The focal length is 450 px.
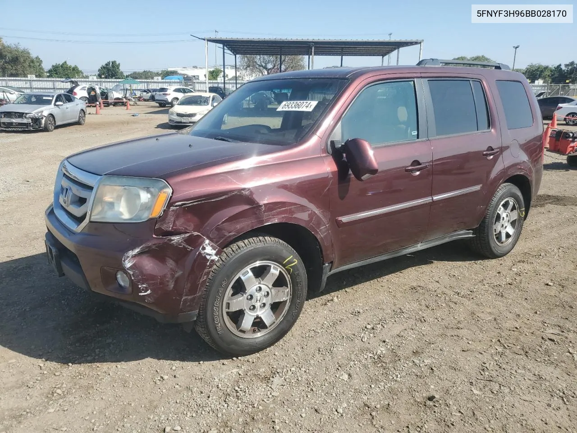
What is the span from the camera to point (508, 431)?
7.81ft

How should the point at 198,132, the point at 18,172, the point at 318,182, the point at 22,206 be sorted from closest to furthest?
the point at 318,182 < the point at 198,132 < the point at 22,206 < the point at 18,172

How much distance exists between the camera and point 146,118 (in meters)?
24.8

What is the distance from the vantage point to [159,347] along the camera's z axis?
3182mm

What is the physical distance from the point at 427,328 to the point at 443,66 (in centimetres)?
246

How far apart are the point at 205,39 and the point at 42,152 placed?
1866 centimetres

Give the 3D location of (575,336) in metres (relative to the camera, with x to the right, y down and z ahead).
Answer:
(2.12, 0.89, 3.33)

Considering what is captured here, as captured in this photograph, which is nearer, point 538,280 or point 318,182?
point 318,182

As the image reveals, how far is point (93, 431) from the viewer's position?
2375 mm

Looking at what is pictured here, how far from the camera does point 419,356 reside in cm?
308

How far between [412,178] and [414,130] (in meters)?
0.42

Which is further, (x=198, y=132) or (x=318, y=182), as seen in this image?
(x=198, y=132)

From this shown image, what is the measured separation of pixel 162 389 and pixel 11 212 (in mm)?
5105

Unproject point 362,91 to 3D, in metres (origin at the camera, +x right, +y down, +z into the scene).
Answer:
(0.57, -0.97, 3.49)

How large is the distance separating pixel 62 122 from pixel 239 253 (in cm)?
1851

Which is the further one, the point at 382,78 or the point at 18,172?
the point at 18,172

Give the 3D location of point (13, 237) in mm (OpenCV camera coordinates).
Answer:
(-3297, 246, 5410)

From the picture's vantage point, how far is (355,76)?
353 centimetres

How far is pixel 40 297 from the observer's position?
3.83 meters

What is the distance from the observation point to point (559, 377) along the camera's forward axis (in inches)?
112

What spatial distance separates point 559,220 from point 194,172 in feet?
18.7

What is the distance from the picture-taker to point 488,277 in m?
4.44

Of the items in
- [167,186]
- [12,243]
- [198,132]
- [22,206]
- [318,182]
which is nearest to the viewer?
[167,186]
